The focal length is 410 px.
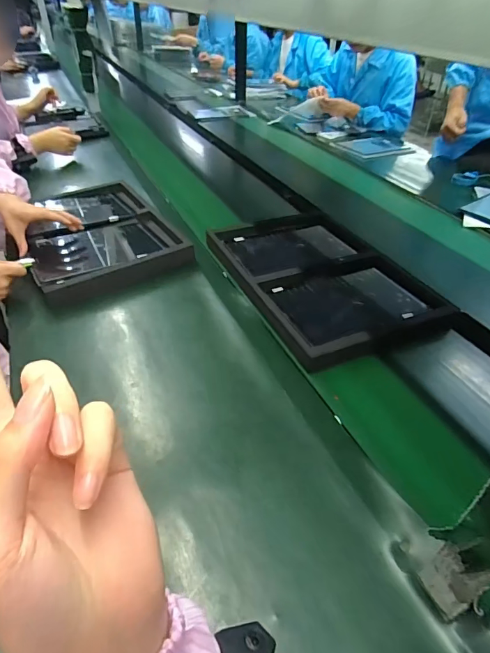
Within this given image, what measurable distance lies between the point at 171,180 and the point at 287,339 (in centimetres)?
75.6

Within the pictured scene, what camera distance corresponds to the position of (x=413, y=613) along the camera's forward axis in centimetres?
36.9

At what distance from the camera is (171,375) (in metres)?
0.60

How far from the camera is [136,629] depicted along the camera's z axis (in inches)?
6.34

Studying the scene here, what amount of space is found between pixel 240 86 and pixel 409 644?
2042 mm

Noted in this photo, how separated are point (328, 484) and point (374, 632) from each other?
5.50 inches

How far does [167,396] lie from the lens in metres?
0.57

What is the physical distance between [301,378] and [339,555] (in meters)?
0.24

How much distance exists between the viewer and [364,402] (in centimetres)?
56.8

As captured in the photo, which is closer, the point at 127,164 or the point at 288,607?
the point at 288,607

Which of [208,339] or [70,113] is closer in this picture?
[208,339]

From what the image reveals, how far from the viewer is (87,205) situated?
95.8 cm

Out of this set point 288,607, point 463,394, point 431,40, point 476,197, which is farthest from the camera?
point 476,197

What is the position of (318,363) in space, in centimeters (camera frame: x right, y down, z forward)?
(10.6, 5.4, 59.5)

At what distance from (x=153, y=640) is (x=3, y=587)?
7.2 cm

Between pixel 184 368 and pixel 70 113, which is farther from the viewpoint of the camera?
pixel 70 113

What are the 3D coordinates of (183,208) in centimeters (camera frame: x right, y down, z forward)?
(-15.6, -30.2, 104.2)

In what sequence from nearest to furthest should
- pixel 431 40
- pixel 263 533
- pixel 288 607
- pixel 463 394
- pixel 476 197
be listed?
pixel 431 40
pixel 288 607
pixel 263 533
pixel 463 394
pixel 476 197

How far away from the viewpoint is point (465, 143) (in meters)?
1.38

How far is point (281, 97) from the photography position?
2004 millimetres

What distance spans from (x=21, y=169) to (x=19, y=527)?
1.35 meters

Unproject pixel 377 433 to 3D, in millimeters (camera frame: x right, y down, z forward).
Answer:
(170, 138, 525)

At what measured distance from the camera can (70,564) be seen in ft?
0.48
